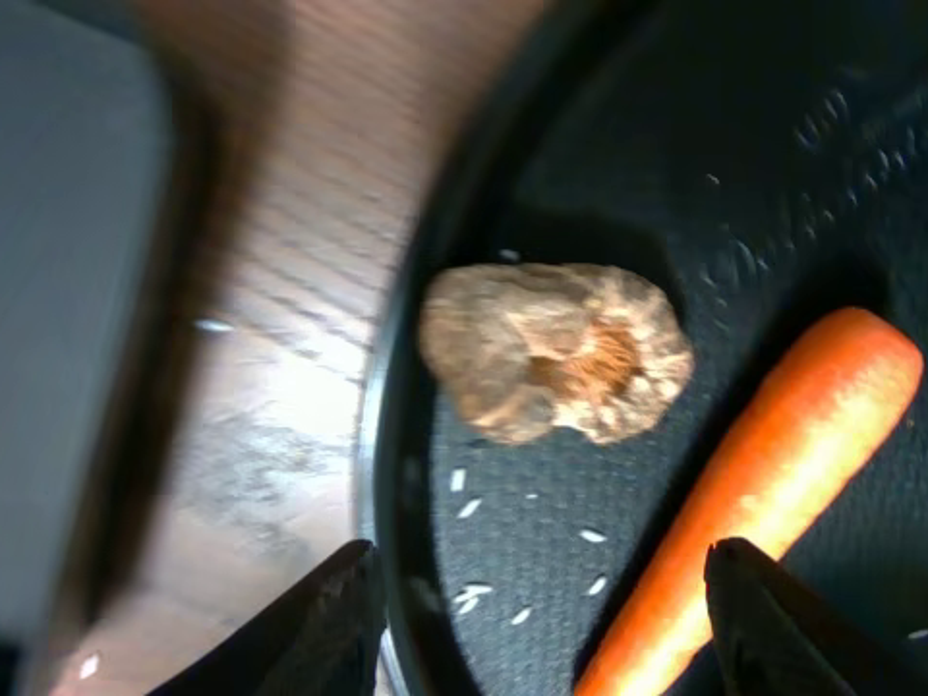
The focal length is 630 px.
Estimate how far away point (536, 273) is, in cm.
13.6
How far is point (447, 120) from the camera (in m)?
0.15
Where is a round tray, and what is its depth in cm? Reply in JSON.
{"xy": [760, 151], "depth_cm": 15.4}
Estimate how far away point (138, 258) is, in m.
0.15
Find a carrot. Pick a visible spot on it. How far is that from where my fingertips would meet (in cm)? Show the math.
Where the fingertips would meet: at (541, 571), depth ≈ 9.5 cm
Carrot: at (811, 428), depth ≈ 14.3 cm
Forward = object depth - fingertip depth = 14.3 - 9.5 = 4.8 cm
Right of the fingertips ≈ 6.1 cm
Down from the fingertips ≈ -1.6 cm
Straight-line distance = sqrt(forward^2 + right^2 + down^2) = sqrt(4.8^2 + 6.1^2 + (-1.6)^2) = 7.9 cm
